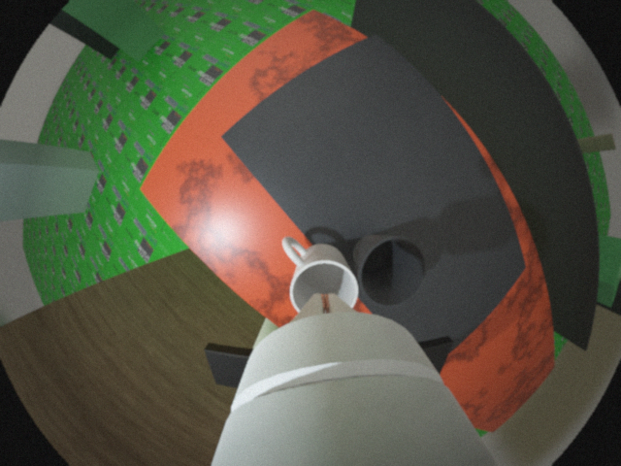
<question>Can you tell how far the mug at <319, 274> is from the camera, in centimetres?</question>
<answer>32.3 centimetres</answer>
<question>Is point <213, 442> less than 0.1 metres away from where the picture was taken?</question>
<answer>no</answer>
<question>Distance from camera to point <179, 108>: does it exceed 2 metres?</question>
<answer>no</answer>
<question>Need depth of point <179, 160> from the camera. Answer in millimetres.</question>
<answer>309 millimetres</answer>
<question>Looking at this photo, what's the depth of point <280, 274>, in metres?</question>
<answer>0.329 metres</answer>
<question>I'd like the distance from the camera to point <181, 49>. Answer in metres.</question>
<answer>0.862 metres</answer>
